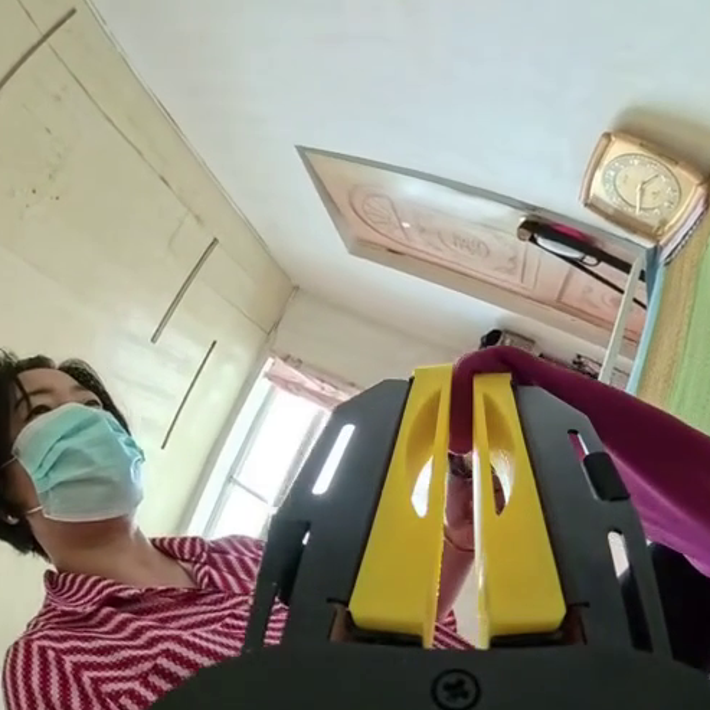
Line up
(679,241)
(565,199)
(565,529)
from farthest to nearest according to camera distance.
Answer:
(565,199) → (679,241) → (565,529)

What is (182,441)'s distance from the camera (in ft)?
8.623

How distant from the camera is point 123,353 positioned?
6.480 feet

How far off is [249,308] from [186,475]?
4.139 ft

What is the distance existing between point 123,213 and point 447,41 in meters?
1.570

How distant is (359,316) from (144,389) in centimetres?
148.7

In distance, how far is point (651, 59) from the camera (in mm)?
517

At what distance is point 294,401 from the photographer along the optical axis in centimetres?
306.9

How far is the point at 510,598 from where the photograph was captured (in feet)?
0.183

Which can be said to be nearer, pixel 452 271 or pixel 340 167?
pixel 340 167

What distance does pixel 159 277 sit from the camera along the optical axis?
2021 mm

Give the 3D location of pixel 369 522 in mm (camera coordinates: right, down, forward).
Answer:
(2, 32, 74)

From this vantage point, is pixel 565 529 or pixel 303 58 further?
pixel 303 58

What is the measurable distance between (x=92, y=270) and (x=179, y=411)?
111.7 centimetres

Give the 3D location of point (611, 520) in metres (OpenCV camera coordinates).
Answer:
(0.048, 0.032, 0.062)

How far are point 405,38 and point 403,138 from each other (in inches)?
14.56

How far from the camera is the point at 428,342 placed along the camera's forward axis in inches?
105.13

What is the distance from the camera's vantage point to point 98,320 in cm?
177.5

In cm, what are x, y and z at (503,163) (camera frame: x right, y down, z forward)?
(40.0, -55.9, 103.8)

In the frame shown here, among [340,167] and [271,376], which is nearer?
[340,167]

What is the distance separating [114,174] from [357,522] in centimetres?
203.0

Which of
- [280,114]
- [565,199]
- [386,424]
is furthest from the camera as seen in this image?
[280,114]

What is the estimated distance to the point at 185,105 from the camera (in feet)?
5.018
